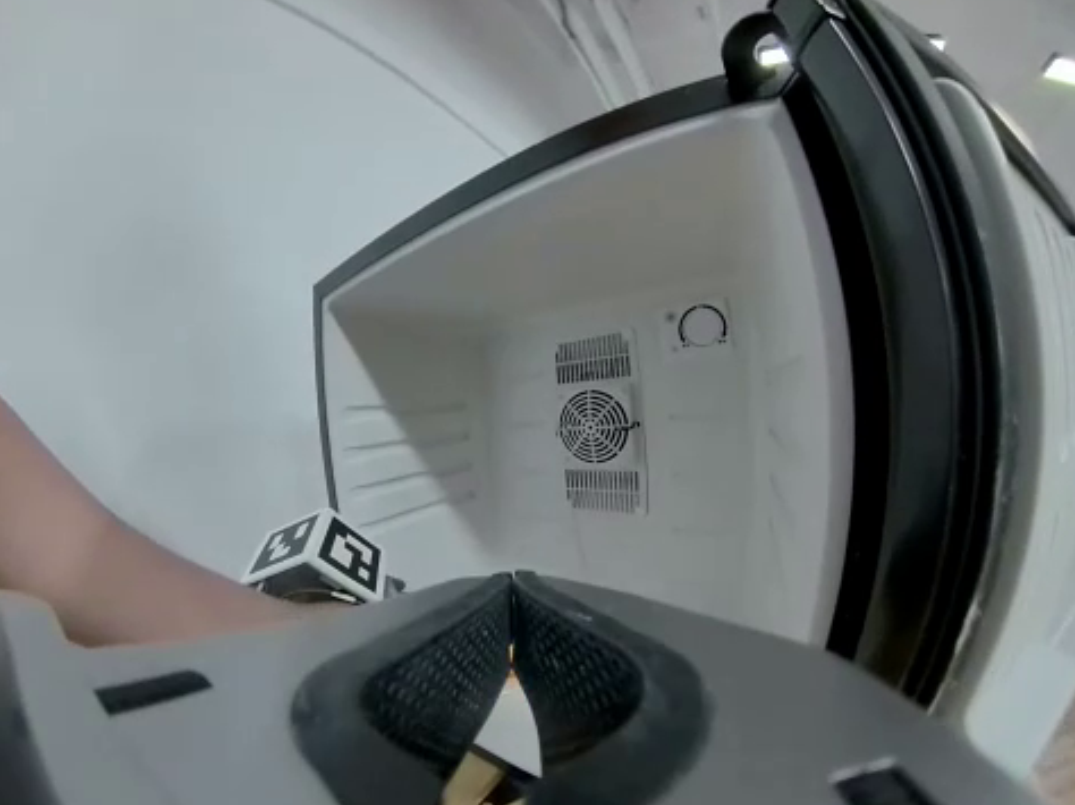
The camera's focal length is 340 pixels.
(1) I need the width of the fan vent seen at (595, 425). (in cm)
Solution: roughly 7.9 cm
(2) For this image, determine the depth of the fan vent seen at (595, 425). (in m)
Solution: That's 0.353 m.
